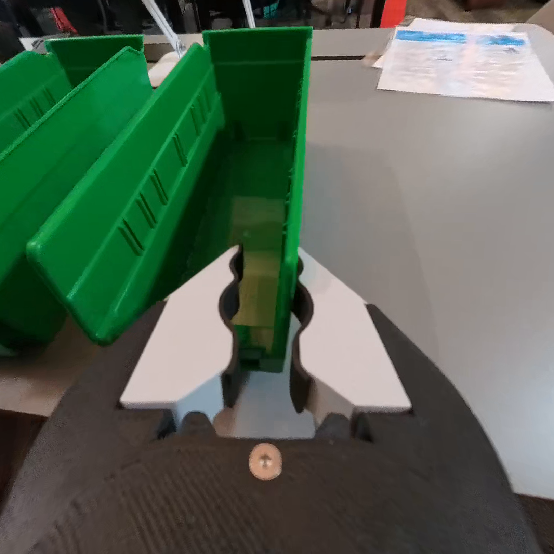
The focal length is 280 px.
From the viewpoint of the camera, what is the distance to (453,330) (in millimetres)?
188

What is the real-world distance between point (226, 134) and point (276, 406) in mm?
281

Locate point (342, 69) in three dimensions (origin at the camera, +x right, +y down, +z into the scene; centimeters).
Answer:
(10.6, -33.9, 44.5)

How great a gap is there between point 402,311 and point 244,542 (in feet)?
0.60

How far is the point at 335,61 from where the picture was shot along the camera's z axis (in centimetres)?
46.6

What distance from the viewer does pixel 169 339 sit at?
7.9cm

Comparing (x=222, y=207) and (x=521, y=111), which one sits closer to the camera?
(x=222, y=207)

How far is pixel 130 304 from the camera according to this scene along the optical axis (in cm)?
14.6

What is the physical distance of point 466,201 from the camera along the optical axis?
25.8 centimetres

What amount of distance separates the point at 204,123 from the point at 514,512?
0.936 ft

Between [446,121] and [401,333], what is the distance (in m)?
0.37

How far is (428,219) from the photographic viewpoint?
247 mm

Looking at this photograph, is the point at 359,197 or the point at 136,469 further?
the point at 359,197

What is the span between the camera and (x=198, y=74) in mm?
231

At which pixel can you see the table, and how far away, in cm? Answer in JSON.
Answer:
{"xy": [10, 394], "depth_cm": 17.1}

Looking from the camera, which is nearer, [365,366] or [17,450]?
[365,366]

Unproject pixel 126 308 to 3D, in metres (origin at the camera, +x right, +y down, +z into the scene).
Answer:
(-0.080, 0.016, 0.142)

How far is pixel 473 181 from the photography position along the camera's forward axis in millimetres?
274
